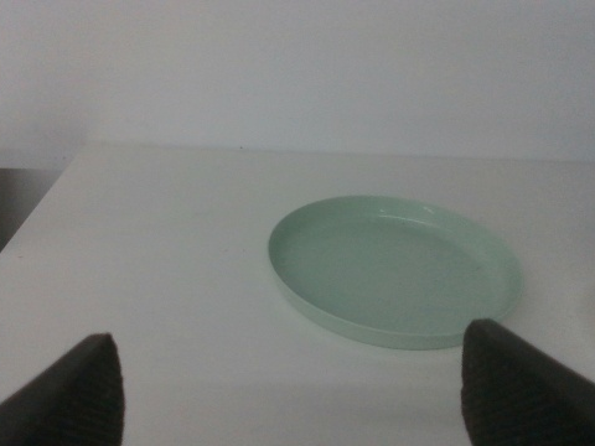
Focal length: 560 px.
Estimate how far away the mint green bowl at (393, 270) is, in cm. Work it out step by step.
Physical span ≈ 18.0 cm
Edge pixels: (269, 252), (520, 294)
Span in pixels = √((520 − 269)² + (294 − 252)²) = 254 px
Depth = focal length × physical span / span in pixels = 560 × 18.0 / 254 = 39.7 cm
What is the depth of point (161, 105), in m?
0.60
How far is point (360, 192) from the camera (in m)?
0.55
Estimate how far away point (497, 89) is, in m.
0.59
